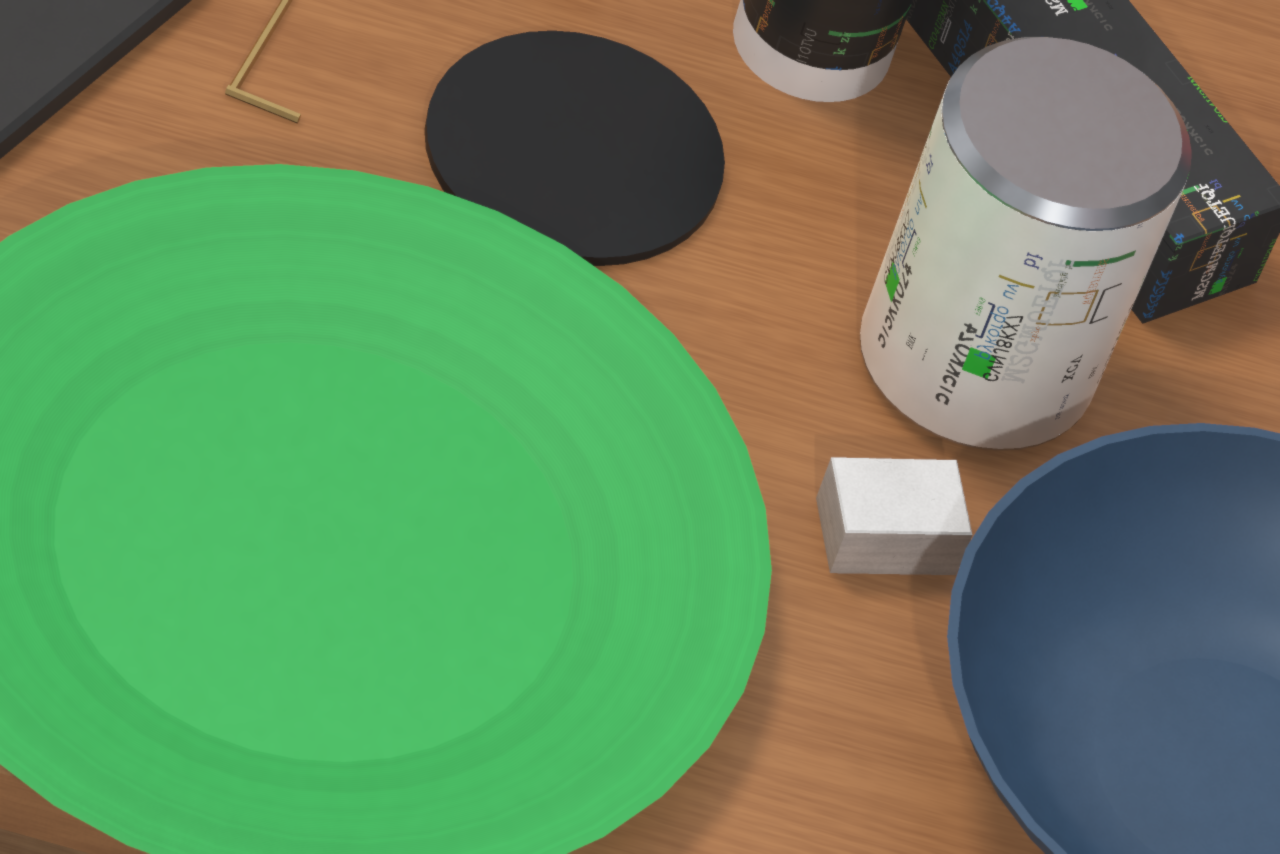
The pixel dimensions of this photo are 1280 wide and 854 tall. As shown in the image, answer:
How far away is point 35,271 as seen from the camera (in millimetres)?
1292

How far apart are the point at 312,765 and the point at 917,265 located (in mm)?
236

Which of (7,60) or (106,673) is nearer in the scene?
(106,673)

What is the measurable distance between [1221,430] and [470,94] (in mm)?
259

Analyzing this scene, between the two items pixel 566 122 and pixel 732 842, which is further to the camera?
pixel 566 122

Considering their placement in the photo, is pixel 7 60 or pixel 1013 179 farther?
pixel 7 60

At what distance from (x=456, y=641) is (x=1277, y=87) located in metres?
0.377

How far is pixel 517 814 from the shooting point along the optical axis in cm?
121.0

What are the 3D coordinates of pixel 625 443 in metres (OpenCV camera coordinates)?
(-0.004, 0.005, 1.303)

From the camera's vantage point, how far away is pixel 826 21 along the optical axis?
139.4 cm

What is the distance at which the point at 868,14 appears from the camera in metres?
1.393

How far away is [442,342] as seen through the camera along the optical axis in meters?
1.319

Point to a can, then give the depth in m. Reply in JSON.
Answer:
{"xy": [1023, 241], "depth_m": 1.269}

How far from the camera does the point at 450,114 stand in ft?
4.533

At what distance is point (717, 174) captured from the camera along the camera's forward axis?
1.388 m

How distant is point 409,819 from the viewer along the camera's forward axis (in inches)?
47.47

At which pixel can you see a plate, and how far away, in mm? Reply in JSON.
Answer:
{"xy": [355, 524], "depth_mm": 1275}

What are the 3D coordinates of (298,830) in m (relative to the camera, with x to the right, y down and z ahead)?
(-0.091, 0.108, 1.195)

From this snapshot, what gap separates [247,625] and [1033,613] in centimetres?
22.6
